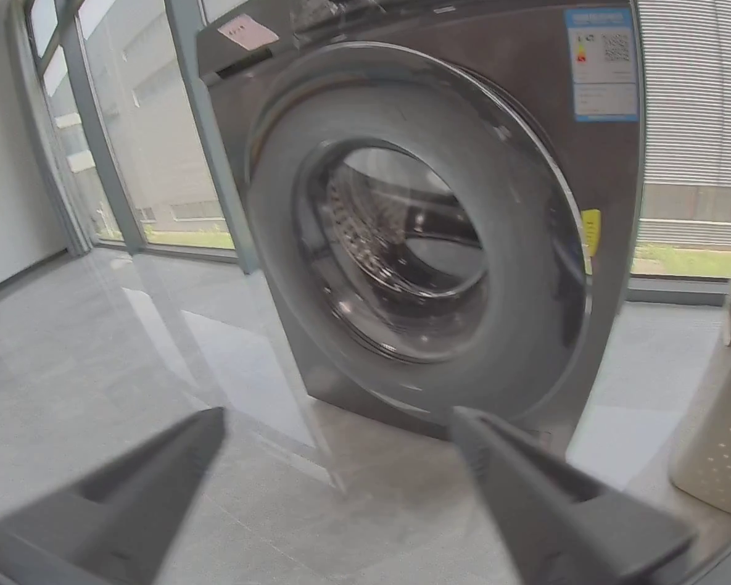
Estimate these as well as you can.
In camera coordinates, the point at 612,244 has a depth of 307 mm.
Measured in 3D, the distance from the point at 89,252 to the point at 612,244 is 3774 mm.
Along the camera's viewing axis, the point at 230,487 is 606 mm out.
Out of the point at 540,41 and the point at 175,350, the one further from the camera is the point at 175,350.
Along the camera's viewing axis, the point at 89,252 is 2522 mm out.
The point at 540,131 appears at a camera distance of 280 mm.
distance from the point at 540,131 to the point at 175,350 is roughly 1213 mm
Looking through the camera, the point at 290,310 is about 623 mm away.
